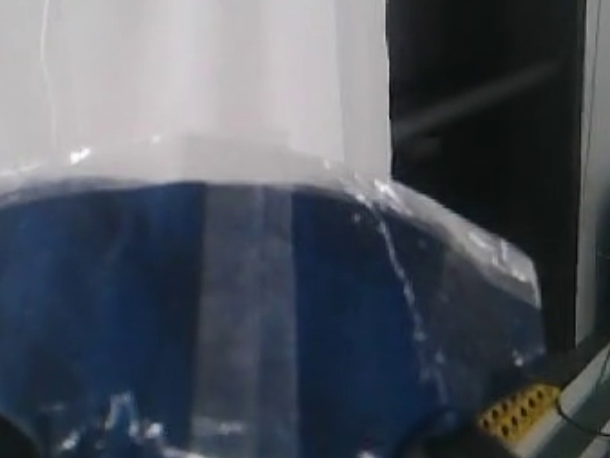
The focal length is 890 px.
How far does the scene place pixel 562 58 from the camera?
246.3cm

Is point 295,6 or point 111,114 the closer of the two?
point 111,114

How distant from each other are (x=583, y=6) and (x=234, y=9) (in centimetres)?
193.6

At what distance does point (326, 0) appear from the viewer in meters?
0.841

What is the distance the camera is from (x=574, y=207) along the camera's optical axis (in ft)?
8.303

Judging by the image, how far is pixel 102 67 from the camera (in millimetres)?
643

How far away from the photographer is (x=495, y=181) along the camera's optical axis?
8.668 feet

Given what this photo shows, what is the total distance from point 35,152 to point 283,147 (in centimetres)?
27.8

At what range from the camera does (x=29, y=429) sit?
0.080 metres

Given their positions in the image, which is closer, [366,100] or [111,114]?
[111,114]

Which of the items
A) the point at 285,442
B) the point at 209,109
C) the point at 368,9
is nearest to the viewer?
the point at 285,442

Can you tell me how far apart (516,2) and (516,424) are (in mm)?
1108

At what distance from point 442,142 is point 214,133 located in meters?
1.884

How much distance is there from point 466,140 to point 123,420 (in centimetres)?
258.7

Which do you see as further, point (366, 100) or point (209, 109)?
point (366, 100)

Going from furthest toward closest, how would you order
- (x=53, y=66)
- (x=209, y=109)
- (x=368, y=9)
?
(x=368, y=9), (x=209, y=109), (x=53, y=66)

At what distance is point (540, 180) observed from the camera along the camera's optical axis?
2.559 metres

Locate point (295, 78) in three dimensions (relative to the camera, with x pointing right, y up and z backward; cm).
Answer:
(-0.8, 14.1, -82.9)

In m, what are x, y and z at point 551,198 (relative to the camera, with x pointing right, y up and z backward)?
(0.674, 0.090, -2.558)

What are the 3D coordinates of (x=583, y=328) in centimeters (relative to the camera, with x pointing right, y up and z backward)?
(77.6, -27.2, -266.4)

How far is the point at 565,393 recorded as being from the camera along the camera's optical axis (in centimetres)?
234.2

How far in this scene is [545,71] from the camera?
8.113ft

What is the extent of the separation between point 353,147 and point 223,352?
0.864 meters
